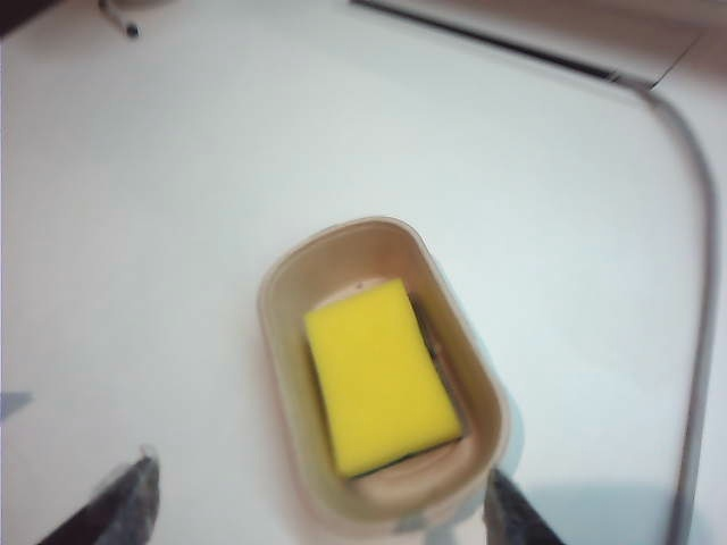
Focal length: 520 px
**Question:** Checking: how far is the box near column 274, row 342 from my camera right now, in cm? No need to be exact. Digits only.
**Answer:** 31

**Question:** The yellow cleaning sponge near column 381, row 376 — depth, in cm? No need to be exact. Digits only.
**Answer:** 30

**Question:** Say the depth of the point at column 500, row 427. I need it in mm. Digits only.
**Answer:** 249

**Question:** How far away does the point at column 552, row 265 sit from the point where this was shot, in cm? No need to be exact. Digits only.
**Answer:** 35

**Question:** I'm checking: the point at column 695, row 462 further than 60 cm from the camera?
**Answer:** No

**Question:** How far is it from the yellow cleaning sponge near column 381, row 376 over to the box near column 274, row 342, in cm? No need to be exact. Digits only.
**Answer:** 7

